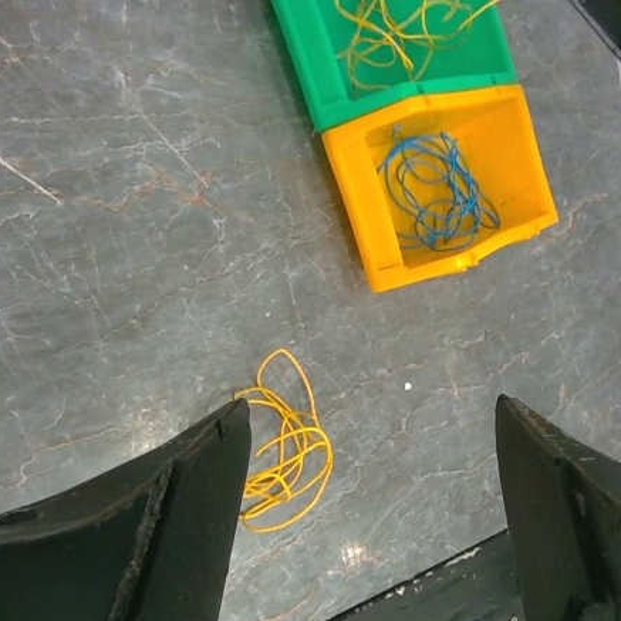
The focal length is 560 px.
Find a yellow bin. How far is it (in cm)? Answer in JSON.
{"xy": [489, 121], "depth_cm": 47.5}
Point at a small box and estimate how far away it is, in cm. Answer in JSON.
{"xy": [319, 31], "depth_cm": 37.6}
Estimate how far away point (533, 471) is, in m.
0.113
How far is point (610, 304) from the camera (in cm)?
67.8
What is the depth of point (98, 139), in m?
0.323
